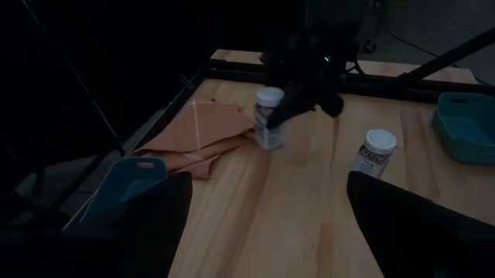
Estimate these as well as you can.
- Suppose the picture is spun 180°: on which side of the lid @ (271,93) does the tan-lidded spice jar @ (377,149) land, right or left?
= left
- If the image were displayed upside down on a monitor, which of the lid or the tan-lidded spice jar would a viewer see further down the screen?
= the lid
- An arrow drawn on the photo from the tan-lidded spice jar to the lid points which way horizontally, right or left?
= left
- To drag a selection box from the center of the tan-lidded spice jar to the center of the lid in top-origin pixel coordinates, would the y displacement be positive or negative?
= negative
